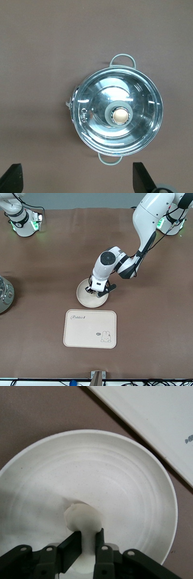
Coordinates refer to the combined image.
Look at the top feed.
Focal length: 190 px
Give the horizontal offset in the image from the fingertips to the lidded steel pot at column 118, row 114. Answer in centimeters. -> right by 8.0 cm
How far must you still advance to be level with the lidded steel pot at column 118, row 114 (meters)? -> approximately 0.282 m
